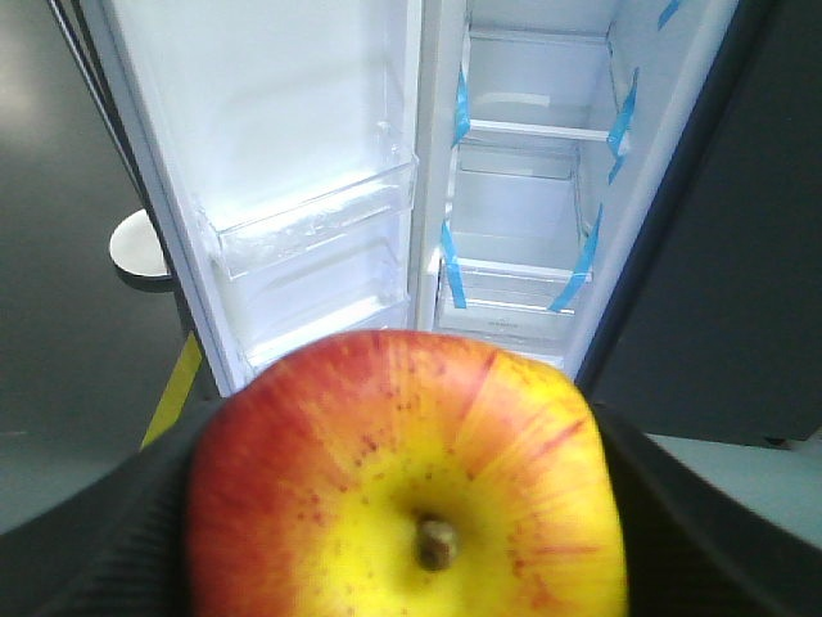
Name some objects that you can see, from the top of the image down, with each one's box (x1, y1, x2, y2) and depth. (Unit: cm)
1. white open refrigerator: [80, 0, 737, 395]; 82.1 cm
2. black cabinet: [579, 0, 822, 445]; 113.3 cm
3. white round object: [109, 210, 170, 279]; 171.5 cm

